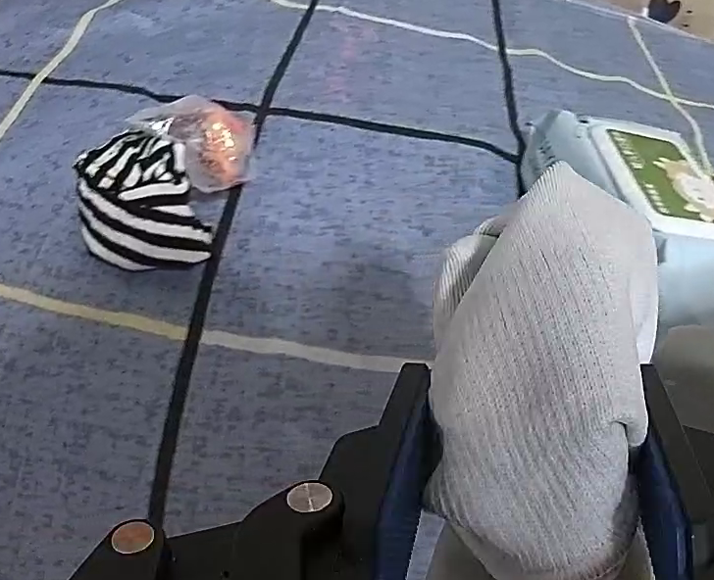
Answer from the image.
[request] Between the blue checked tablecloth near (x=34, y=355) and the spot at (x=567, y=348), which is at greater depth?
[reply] The blue checked tablecloth near (x=34, y=355)
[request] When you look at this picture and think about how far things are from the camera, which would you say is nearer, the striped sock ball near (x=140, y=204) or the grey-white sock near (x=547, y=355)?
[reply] The grey-white sock
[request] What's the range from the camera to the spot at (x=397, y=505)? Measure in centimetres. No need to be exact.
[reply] 9 centimetres
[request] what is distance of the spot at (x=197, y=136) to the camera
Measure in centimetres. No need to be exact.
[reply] 29 centimetres
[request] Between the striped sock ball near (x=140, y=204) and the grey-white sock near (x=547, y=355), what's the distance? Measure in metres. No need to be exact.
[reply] 0.22 metres
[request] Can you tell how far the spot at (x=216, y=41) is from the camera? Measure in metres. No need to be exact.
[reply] 0.40 metres
